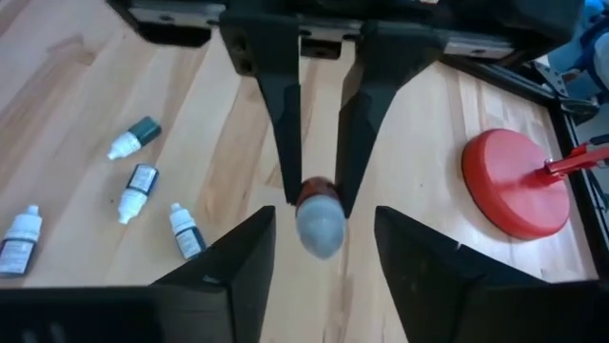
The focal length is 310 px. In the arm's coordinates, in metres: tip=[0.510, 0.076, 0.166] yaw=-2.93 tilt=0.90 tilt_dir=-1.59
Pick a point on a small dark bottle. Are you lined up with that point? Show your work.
Small dark bottle: at (22, 236)
Spot straight below the gripper: (332, 222)
Error right in the image ≈ -0.165 m
Error up in the image ≈ 0.023 m, ignoring height (the point only appears below the landing spot because of the viewpoint)
Image right, in the arm's axes = (cos(yaw), sin(yaw)) = (cos(-2.93), sin(-2.93)) = (-0.978, -0.210)
Image up, in the arm's axes = (-sin(yaw), cos(yaw)) = (0.210, -0.978)
Move = error right · image right + error up · image up = -0.165 · (-0.978, -0.210) + 0.023 · (0.210, -0.978) = (0.166, 0.012) m
New position = tip + move = (0.510, 0.076) + (0.166, 0.012) = (0.676, 0.088) m
Length of the move = √(0.166² + 0.012²) = 0.166 m
Lined up (within 0.02 m)? 0.166 ≥ 0.02, so no
